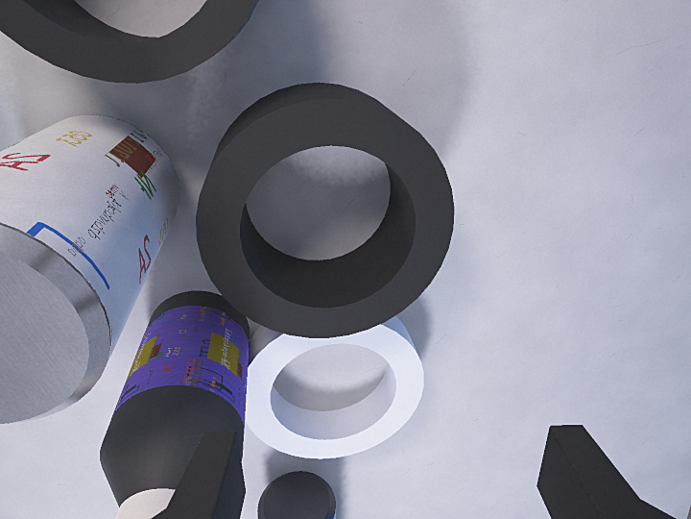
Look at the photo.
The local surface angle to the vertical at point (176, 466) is 32°.
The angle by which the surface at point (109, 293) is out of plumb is 0°.
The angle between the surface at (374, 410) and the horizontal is 90°.
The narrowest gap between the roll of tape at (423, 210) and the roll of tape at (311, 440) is 0.006 meters.
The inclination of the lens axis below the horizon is 61°.
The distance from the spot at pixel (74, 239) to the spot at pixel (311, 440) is 0.212 meters.
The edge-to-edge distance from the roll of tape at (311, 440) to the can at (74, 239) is 0.077 meters.
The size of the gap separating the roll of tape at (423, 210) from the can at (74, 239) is 0.013 meters.
